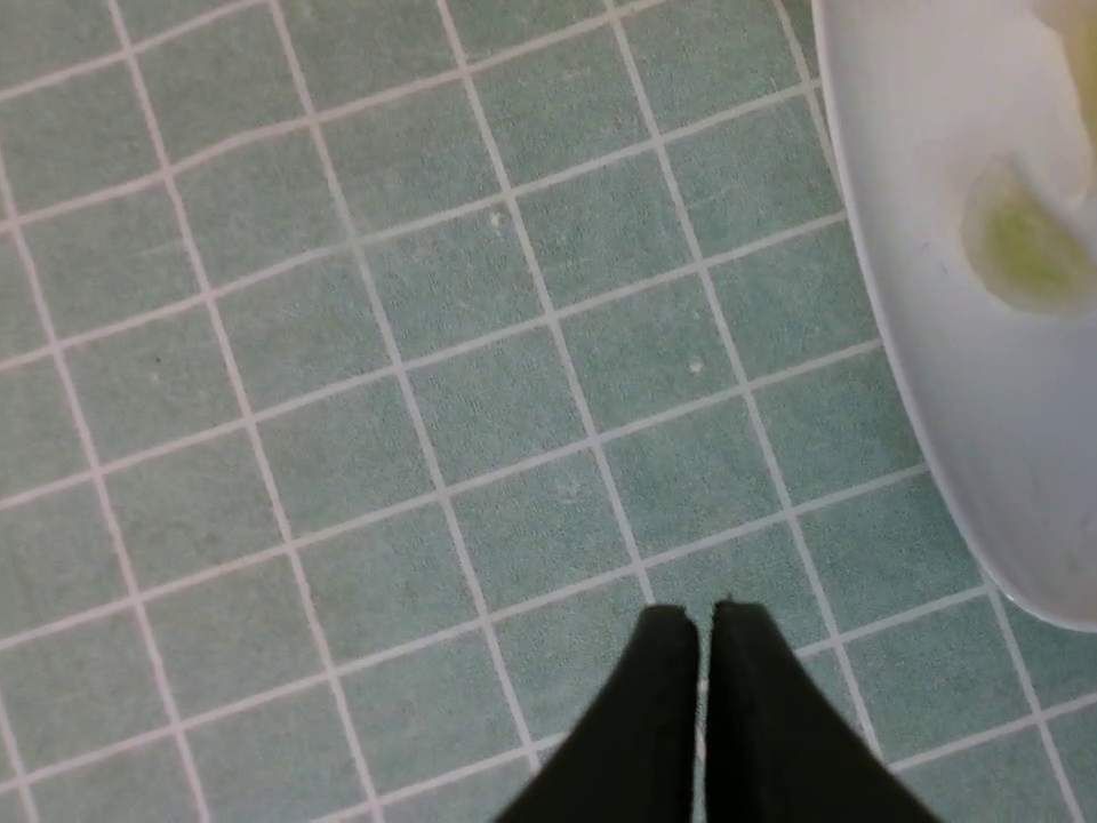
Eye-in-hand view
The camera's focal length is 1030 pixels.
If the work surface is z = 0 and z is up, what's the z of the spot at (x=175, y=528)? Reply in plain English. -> Relative to the work surface, the height of the spot at (x=175, y=528) is 0.0 cm.
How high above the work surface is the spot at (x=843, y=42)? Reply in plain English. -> Relative to the work surface, the height of the spot at (x=843, y=42) is 1.6 cm.
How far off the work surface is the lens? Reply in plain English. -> The lens's height over the work surface is 30.6 cm.
